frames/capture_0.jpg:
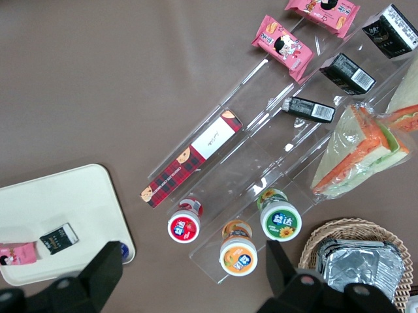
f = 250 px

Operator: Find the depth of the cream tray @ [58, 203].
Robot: 623 mm
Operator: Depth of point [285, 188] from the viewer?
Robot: 568 mm
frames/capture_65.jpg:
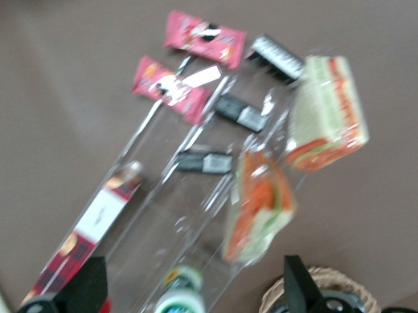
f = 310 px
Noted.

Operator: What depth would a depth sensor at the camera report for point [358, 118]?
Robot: 316 mm
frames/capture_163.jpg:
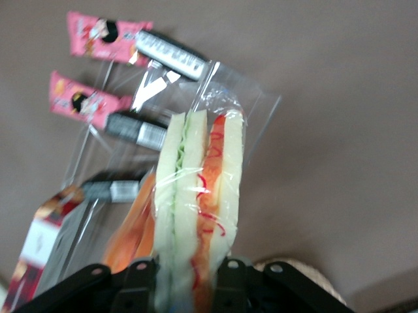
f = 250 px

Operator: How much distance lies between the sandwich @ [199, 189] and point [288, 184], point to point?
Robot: 332 mm
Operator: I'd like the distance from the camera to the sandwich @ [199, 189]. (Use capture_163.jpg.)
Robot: 125 mm
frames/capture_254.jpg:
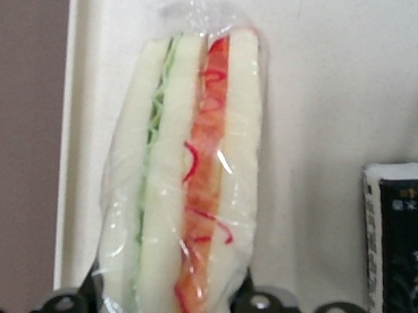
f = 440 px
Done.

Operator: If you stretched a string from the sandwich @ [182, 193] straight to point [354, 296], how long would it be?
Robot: 118 mm
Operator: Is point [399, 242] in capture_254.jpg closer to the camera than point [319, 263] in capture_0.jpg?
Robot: yes
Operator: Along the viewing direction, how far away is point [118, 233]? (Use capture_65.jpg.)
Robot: 561 mm
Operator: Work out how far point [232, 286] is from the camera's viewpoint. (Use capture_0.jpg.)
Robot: 630 mm
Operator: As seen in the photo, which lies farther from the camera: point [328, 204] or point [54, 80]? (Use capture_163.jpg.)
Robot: point [328, 204]
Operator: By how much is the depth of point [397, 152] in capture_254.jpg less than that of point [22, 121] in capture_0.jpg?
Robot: 408 mm
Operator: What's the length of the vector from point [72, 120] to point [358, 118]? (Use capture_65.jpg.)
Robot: 457 mm
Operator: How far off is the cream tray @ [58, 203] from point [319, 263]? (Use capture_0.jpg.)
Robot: 624 mm
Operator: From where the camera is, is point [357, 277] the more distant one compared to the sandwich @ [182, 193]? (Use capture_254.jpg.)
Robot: yes
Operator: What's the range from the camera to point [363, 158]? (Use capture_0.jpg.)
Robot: 321 mm
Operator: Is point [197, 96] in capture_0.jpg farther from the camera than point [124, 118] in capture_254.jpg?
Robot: yes
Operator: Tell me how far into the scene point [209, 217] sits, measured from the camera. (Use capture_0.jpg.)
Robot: 599 mm
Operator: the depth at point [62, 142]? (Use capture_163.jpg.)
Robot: 444 mm
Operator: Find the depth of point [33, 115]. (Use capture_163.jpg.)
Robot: 436 mm
